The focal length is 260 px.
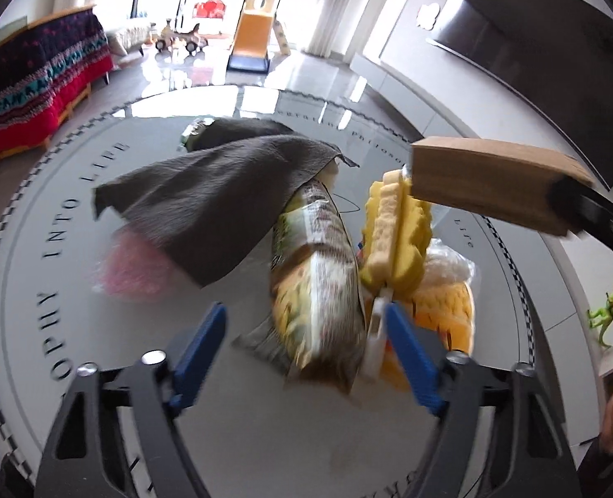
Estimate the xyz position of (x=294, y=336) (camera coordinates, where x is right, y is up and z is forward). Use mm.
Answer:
(-5, -37, 104)

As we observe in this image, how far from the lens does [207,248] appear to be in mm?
146

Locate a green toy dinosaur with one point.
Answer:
(608, 313)

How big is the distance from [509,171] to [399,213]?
0.303 feet

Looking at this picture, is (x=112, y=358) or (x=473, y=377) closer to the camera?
(x=473, y=377)

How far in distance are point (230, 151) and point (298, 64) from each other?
2.749 m

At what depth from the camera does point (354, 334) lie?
0.114 metres

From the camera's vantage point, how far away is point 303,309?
11.2cm

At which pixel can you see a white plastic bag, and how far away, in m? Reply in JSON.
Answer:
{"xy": [447, 264], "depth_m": 0.207}

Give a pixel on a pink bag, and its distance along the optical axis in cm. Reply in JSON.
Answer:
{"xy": [128, 268], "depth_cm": 13.6}

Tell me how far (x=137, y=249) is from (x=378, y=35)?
346.9 cm

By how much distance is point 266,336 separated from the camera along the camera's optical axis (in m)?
0.173

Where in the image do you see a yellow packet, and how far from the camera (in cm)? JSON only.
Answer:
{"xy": [442, 313], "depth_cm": 15.6}

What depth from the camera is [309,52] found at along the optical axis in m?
2.640

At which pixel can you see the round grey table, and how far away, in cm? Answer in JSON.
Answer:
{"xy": [265, 437], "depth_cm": 13.6}

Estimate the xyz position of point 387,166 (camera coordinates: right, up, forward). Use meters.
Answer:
(0.134, 0.135, 0.391)

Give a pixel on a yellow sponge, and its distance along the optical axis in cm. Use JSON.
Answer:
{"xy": [397, 235], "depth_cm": 16.8}

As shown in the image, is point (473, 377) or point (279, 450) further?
point (279, 450)

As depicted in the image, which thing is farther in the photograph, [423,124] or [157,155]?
[423,124]

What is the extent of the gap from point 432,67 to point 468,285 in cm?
206.8

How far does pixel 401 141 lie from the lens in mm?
479

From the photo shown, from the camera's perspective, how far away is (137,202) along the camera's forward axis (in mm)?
140

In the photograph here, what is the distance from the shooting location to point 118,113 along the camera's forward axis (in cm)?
28.6
